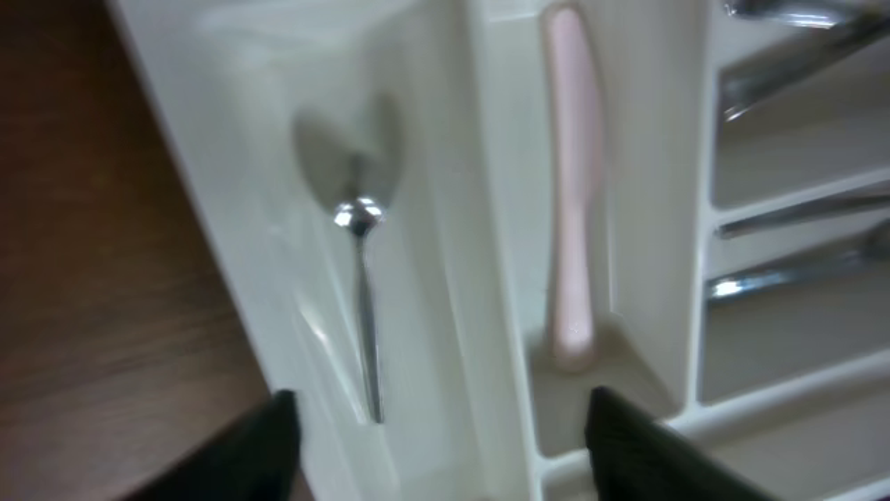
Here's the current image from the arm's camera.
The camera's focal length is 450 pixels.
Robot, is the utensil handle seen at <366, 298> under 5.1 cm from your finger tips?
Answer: No.
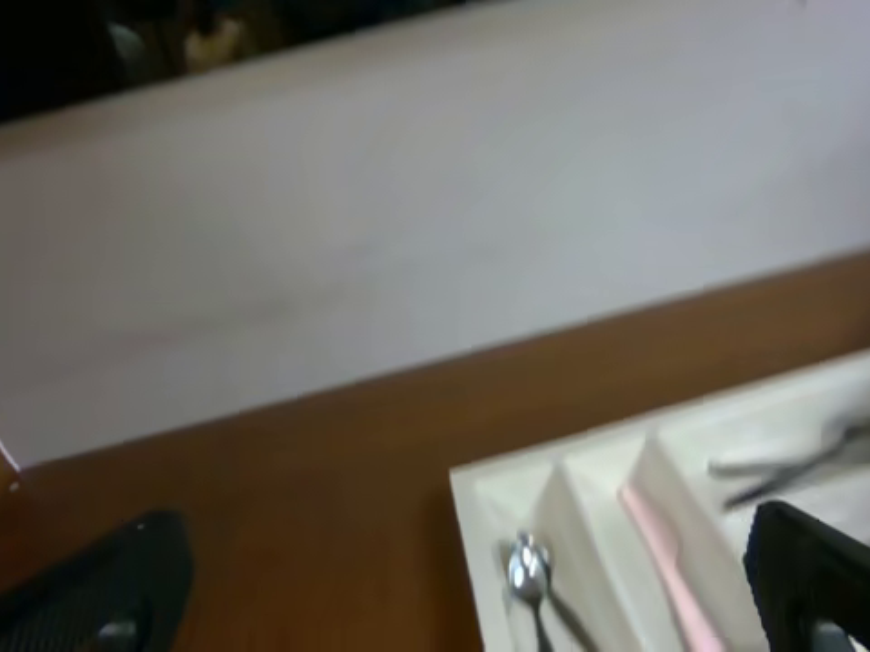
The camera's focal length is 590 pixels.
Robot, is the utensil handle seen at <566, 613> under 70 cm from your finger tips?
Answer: Yes.
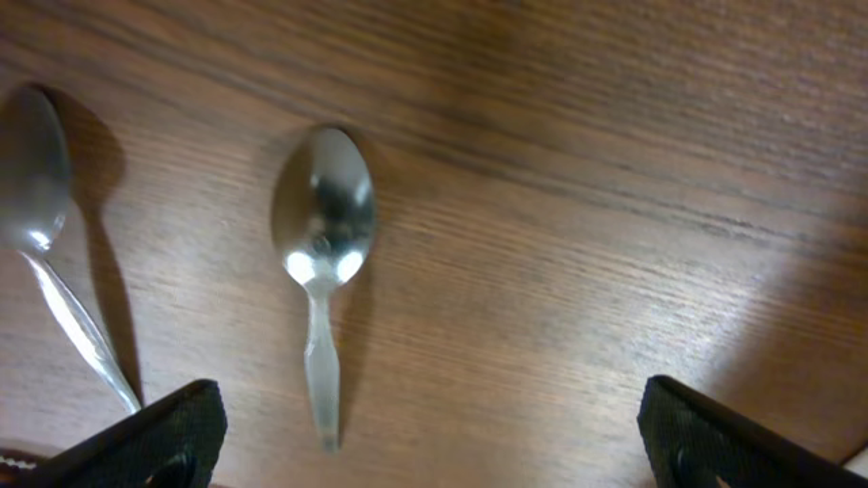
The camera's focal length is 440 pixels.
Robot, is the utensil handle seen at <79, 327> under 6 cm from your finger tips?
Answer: No.
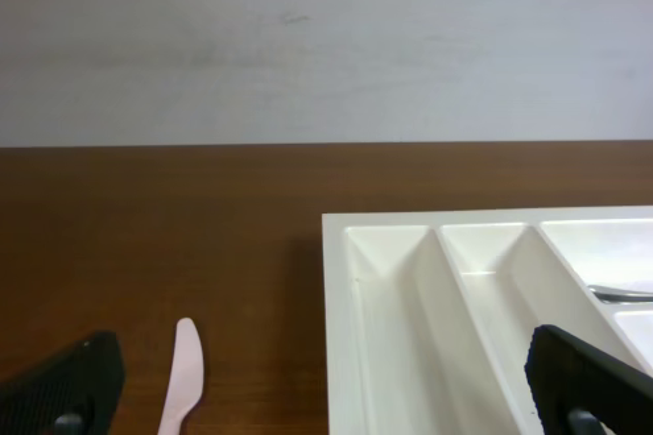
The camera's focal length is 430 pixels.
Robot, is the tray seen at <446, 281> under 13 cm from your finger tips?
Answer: No.
